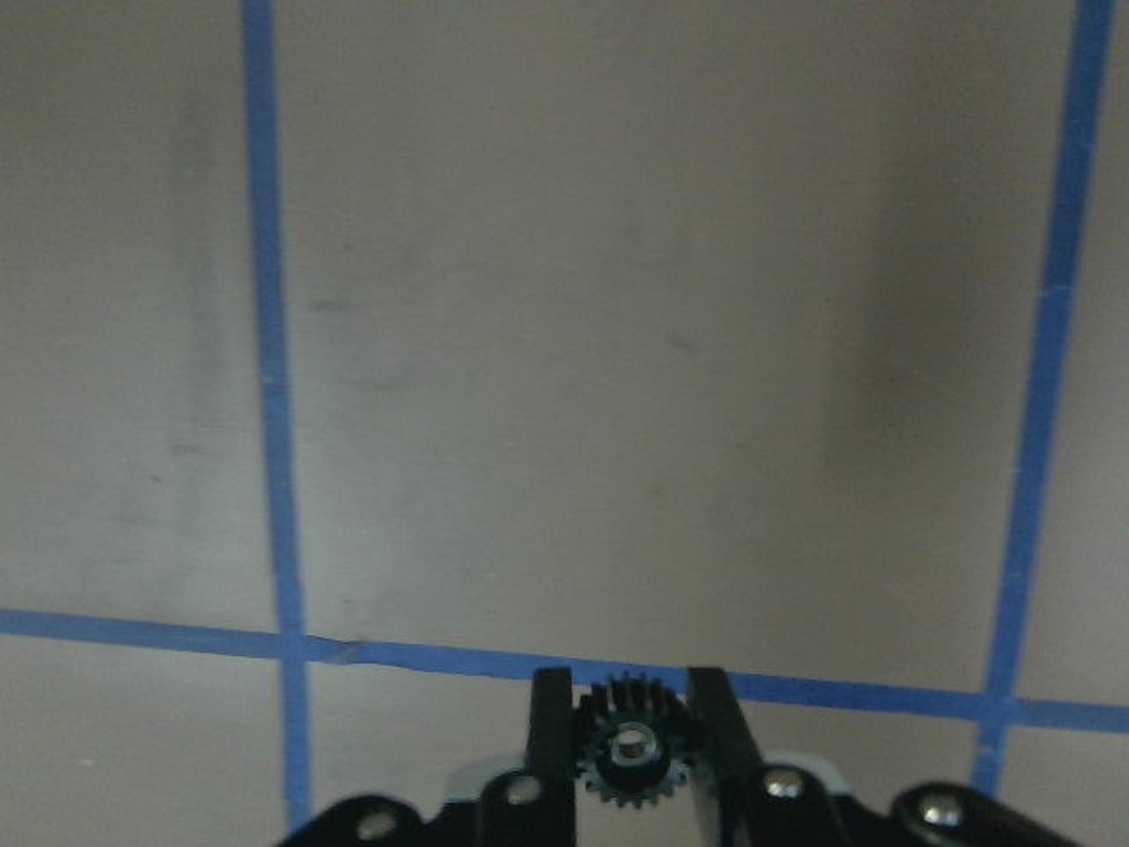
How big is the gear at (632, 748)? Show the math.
Actual span ≈ 2.1 cm
Opposite edges: (630, 678), (635, 805)
Span in pixels = sqrt((635 - 630)^2 + (805 - 678)^2) = 127 px
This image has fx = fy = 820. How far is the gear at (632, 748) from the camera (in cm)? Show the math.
Depth = focal length * actual span / span in pixels = 820 * 2.1 / 127 = 13.6 cm
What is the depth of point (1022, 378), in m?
0.247
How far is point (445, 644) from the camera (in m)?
0.284
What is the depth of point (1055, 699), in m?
0.269
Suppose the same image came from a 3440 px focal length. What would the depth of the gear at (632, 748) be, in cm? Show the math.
Depth = focal length * actual span / span in pixels = 3440 * 2.1 / 127 = 56.9 cm
